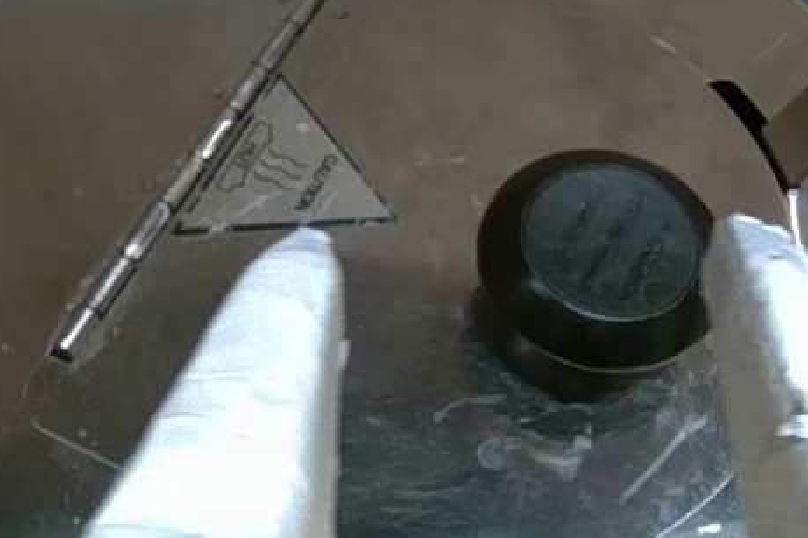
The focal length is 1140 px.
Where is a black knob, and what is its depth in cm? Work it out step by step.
Pixel: (598, 223)
Opposite edges: (594, 151), (594, 396)
Span in pixels = 396 - 151 = 245 px
Real span ~ 4.4 cm
Distance = focal length * real span / span in pixels = 1140 * 4.4 / 245 = 20.5 cm
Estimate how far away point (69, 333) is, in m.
0.206
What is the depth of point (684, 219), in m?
0.199
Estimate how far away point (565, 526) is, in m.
0.196
